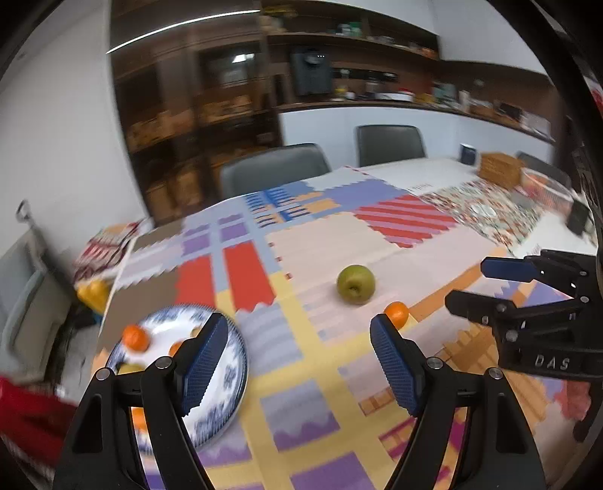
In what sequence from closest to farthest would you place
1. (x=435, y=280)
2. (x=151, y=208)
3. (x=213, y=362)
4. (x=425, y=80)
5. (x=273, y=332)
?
1. (x=213, y=362)
2. (x=273, y=332)
3. (x=435, y=280)
4. (x=151, y=208)
5. (x=425, y=80)

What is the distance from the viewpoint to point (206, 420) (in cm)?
17.2

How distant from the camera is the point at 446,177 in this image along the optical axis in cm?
64.2

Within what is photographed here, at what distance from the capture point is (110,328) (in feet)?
0.941

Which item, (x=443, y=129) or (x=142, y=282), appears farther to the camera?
(x=443, y=129)

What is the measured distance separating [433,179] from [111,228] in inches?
71.02

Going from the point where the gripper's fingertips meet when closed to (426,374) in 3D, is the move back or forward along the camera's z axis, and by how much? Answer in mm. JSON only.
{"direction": "back", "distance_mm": 63}

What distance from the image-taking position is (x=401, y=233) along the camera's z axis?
1.323ft

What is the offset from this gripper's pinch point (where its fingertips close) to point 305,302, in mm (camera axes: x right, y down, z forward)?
(9, 26, 171)

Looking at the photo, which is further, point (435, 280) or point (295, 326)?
point (435, 280)

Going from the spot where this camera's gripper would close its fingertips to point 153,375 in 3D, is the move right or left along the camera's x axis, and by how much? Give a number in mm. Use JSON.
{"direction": "left", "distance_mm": 52}

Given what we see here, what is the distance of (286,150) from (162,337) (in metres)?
0.668

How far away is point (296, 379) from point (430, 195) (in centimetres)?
56.0

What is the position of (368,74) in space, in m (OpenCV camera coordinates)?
(0.545, -1.438, 1.352)

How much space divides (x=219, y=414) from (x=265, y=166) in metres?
0.691

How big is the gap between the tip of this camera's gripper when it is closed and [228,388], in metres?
0.141

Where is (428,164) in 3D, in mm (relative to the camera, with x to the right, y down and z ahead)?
(514, -363, 763)

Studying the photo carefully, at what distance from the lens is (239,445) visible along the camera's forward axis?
0.159 metres

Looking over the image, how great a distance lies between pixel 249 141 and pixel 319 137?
43.3 centimetres

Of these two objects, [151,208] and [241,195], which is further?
[151,208]

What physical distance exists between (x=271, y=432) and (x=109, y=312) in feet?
1.215

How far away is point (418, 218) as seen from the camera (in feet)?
1.446

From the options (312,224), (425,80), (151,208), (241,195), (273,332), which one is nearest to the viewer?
(273,332)

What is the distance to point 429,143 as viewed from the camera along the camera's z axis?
1406 millimetres

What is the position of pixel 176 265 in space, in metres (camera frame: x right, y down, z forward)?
(-0.245, 0.017, 0.417)

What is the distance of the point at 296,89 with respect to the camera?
49.64 inches

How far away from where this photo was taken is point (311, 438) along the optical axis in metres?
0.162
